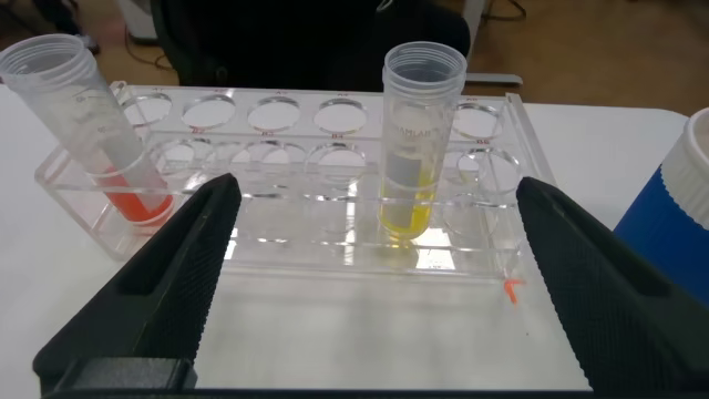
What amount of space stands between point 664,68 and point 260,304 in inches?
87.94

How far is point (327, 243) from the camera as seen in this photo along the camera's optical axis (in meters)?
0.228

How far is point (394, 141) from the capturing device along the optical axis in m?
0.159

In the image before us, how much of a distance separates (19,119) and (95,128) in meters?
0.239

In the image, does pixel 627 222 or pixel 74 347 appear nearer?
pixel 74 347

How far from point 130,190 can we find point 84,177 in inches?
0.80

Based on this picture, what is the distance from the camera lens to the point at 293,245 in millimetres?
227

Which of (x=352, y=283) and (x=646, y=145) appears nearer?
(x=352, y=283)

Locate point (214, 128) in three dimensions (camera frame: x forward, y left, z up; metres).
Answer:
(0.197, 0.076, 0.042)

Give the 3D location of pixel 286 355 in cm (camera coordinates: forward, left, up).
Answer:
(18.7, 3.4, -7.9)

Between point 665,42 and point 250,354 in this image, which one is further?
point 665,42

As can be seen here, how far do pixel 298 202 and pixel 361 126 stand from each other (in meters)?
0.071

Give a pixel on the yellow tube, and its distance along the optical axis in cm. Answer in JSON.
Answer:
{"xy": [415, 144], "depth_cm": 15.6}

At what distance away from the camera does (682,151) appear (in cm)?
15.8

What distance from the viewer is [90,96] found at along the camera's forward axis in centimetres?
14.5

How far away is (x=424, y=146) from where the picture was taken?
0.156 metres

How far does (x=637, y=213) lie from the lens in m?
0.190

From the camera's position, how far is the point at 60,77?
13.6 cm
